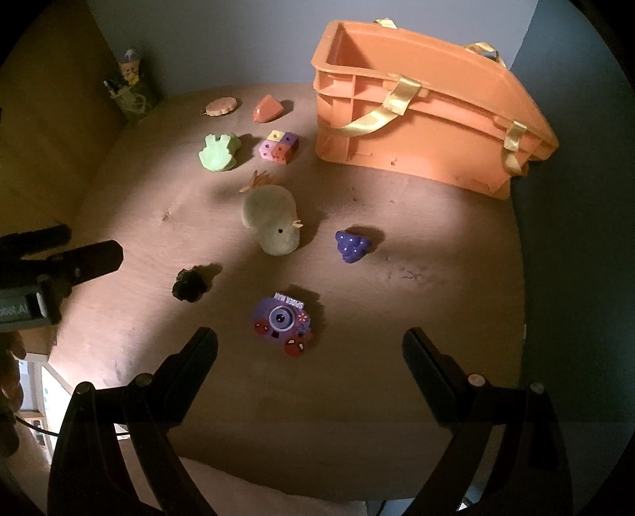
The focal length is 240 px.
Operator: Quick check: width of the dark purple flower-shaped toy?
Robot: 3.2 centimetres
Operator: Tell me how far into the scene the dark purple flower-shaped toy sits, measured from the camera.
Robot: 24.8 centimetres
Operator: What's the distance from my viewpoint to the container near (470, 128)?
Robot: 19.1 centimetres
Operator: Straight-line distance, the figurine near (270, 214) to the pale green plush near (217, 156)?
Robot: 13.4 centimetres
